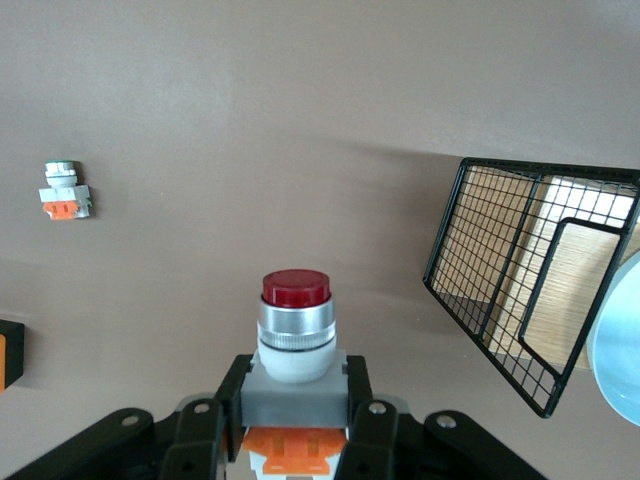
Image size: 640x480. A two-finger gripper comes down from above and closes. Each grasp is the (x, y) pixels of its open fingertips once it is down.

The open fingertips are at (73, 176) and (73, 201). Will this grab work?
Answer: No

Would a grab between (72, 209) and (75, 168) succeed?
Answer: No

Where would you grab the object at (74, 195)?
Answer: [[72, 154], [74, 222]]

